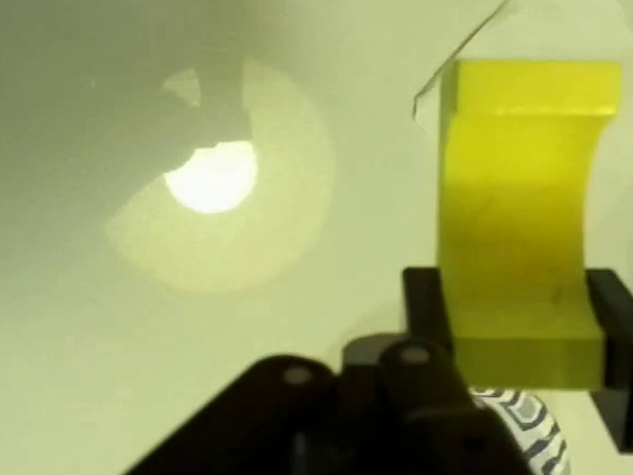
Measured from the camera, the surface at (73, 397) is 37.9 centimeters away.
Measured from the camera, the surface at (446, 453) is 9.4 centimeters away.
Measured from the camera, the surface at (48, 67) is 34.4 centimeters away.
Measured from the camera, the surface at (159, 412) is 39.1 centimeters away.
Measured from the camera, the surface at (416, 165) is 39.6 centimeters away.
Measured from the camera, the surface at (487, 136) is 15.9 centimeters away.
